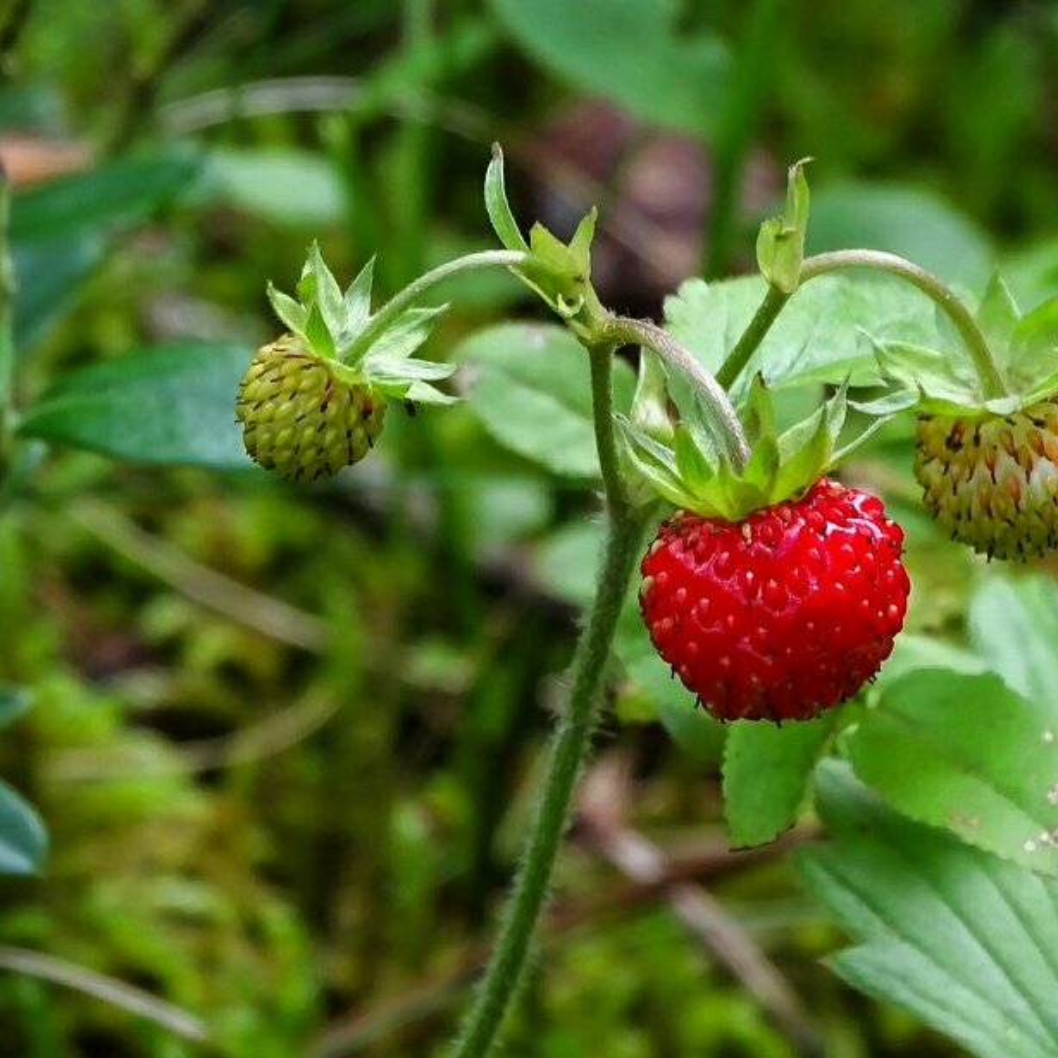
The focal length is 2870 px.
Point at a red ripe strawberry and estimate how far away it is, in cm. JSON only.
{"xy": [777, 603], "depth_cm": 13.6}
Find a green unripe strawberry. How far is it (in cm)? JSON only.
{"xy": [333, 374], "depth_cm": 13.7}
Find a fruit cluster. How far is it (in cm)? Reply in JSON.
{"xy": [721, 460], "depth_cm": 13.8}
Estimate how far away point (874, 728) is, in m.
0.157
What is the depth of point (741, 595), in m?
0.136
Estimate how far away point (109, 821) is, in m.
0.227
